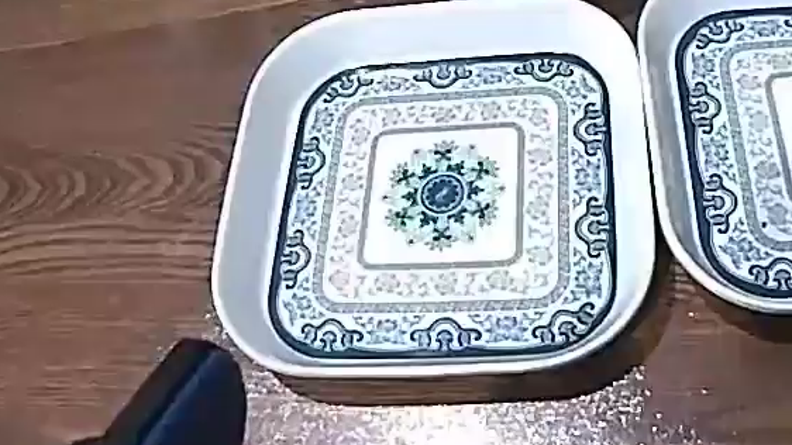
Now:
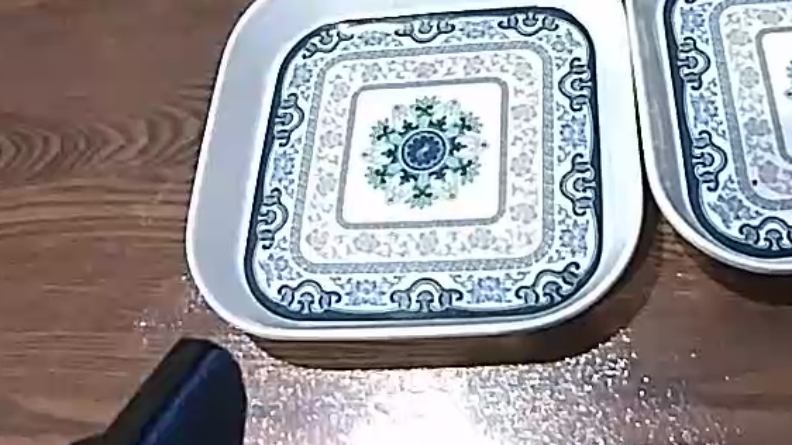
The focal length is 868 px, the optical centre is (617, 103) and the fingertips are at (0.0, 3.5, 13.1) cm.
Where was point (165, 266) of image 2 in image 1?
[190, 303]
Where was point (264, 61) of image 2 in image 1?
[286, 105]
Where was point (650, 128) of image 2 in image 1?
[662, 172]
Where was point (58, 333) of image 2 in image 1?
[84, 366]
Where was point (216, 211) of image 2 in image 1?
[241, 250]
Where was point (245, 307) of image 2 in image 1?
[269, 345]
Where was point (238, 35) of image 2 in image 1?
[261, 79]
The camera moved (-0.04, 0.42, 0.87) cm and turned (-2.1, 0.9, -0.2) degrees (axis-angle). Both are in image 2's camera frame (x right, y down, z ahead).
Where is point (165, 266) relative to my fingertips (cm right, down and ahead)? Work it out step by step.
Match in image 1: (190, 303)
Lens distortion: too large to triangulate
Depth ≈ 26.2 cm
Right of the camera ≈ -15.3 cm
Down from the camera ≈ 5.5 cm
From the fingertips = (right, down, depth) − fingertips = (-15.3, 5.5, 26.2) − (0.0, 3.5, 13.1) = (-15.3, 2.0, 13.1) cm
If I closed now, would that point be between the fingertips? no
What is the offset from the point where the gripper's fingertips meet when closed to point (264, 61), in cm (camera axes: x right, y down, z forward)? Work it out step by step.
Match in image 1: (286, 105)
Lens distortion: too large to triangulate
Depth ≈ 30.0 cm
Right of the camera ≈ -13.0 cm
Down from the camera ≈ -1.6 cm
From the fingertips = (right, down, depth) − fingertips = (-13.0, -1.6, 30.0) − (0.0, 3.5, 13.1) = (-13.0, -5.1, 16.9) cm
If I closed now, would that point be between the fingertips? no
